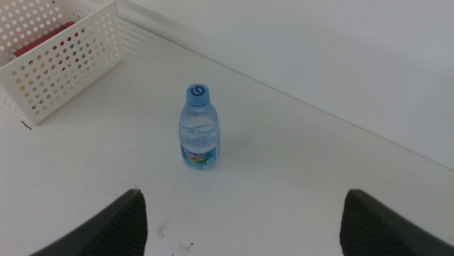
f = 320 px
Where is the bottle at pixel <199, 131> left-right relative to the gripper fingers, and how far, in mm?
Left 48 mm
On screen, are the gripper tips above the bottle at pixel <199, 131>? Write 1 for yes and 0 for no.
0
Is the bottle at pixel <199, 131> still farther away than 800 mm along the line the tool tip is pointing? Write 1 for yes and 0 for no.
0
